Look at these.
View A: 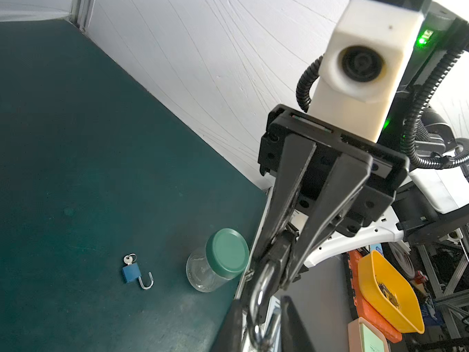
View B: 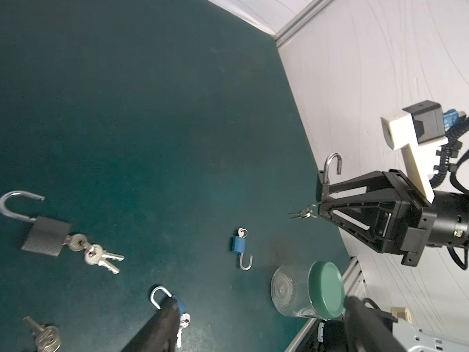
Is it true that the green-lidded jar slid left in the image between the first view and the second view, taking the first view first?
no
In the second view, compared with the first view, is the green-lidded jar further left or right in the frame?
right
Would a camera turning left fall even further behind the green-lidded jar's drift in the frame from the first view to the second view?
yes
